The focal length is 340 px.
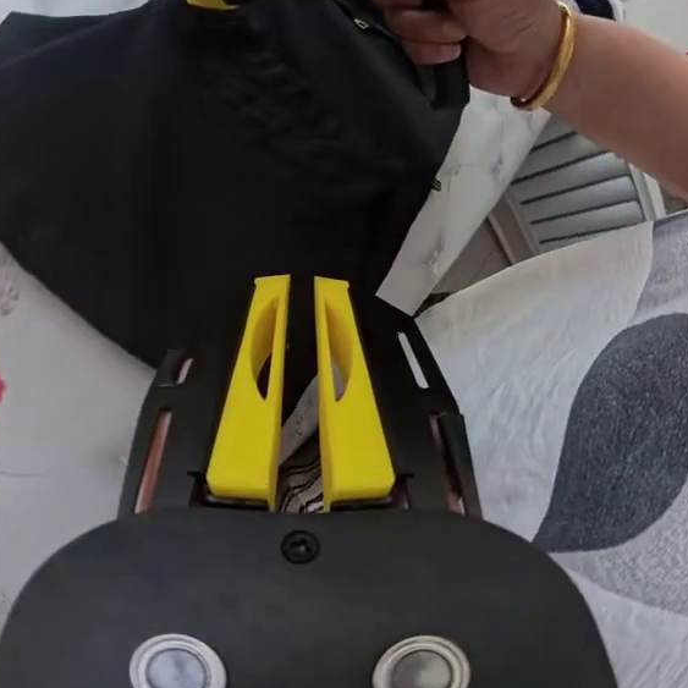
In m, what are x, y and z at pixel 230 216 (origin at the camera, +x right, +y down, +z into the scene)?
(-0.065, -0.072, 0.179)

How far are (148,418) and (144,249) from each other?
126 mm

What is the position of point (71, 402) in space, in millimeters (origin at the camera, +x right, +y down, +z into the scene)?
(-143, 38, 148)

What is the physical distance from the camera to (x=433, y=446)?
7.5 cm

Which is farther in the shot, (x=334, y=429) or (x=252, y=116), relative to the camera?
(x=252, y=116)

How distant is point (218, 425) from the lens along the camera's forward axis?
0.073 m

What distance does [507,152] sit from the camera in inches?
13.70

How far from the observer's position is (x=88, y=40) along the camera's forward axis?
4.41 inches

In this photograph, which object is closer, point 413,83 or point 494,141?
point 413,83

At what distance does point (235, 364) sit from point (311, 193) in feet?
0.486

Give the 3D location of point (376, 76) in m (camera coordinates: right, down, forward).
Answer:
(0.029, -0.189, 0.198)

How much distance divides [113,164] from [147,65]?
0.070 meters

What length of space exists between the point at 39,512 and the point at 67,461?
4.1 centimetres

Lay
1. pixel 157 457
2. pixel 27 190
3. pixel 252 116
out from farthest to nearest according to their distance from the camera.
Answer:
pixel 252 116 → pixel 27 190 → pixel 157 457

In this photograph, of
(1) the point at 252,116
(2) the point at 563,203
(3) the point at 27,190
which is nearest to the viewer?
(3) the point at 27,190

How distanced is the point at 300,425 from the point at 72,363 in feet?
0.478

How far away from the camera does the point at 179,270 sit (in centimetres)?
16.9

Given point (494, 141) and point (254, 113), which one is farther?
point (494, 141)

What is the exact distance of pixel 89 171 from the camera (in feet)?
0.450

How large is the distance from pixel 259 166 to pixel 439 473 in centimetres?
18.8

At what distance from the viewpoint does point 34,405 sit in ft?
0.450

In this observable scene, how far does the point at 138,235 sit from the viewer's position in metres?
0.156

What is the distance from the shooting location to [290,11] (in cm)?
17.2
